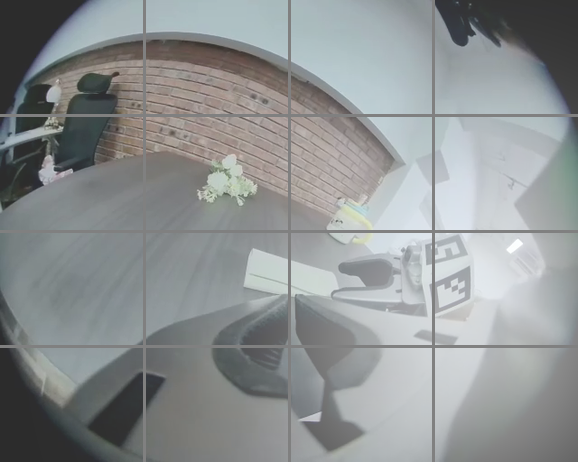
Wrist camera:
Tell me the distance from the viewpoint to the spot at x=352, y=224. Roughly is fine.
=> Roughly 504 mm
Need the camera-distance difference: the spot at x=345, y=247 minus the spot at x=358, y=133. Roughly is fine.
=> Roughly -234 mm
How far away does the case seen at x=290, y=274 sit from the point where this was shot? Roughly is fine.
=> Roughly 201 mm
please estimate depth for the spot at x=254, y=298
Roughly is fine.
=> Roughly 168 mm
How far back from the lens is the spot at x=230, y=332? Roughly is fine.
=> Roughly 48 mm
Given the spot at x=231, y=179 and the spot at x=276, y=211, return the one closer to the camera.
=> The spot at x=231, y=179
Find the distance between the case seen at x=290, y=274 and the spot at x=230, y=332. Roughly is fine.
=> Roughly 156 mm
